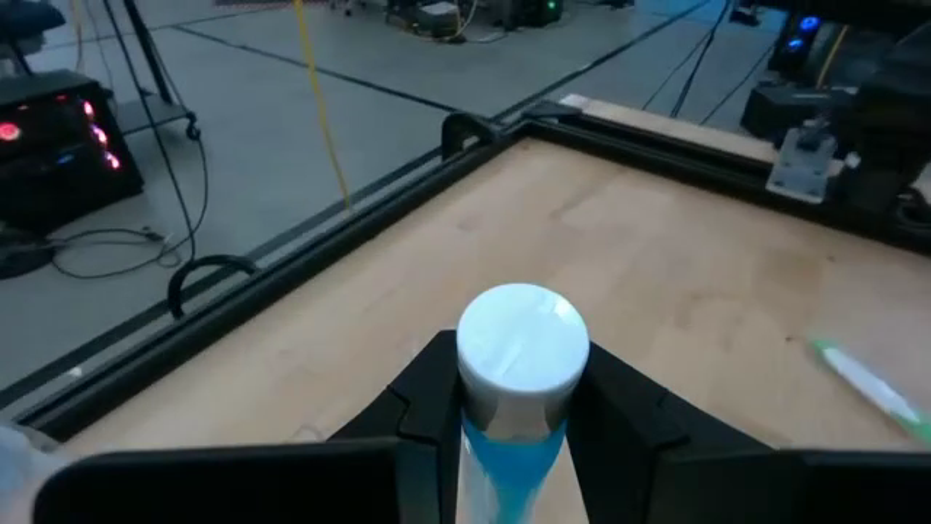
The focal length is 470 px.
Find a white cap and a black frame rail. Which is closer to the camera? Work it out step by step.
White cap: pixel (521, 334), depth ≈ 8.2 cm
Black frame rail: pixel (703, 166), depth ≈ 51.3 cm
Compare the depths: 8.2 < 51.3
Closer: white cap
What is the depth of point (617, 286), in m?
0.384
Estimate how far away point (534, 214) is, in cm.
46.4
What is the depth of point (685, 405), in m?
0.070
